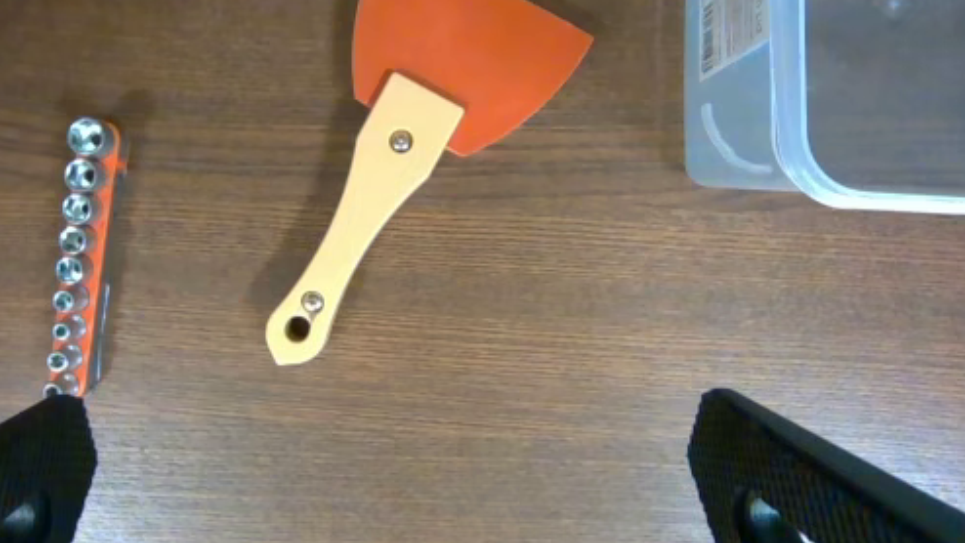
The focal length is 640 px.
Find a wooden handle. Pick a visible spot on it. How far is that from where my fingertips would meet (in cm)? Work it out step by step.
Where the fingertips would meet: at (390, 427), depth: about 9.5 cm
Wooden handle: at (415, 120), depth: about 26.1 cm
Forward = object depth - fingertip depth = 26.1 - 9.5 = 16.6 cm
Right of the fingertips: about 0.8 cm
Down from the fingertips: about -6.8 cm
Straight-line distance = sqrt(forward^2 + right^2 + down^2) = sqrt(16.6^2 + 0.8^2 + (-6.8)^2) = 18.0 cm
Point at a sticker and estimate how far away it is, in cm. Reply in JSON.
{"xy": [731, 2], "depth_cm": 21.5}
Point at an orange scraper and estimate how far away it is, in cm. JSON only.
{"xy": [465, 55], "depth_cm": 26.4}
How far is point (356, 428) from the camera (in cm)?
27.4
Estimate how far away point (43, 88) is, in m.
0.285
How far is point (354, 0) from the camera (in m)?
0.280
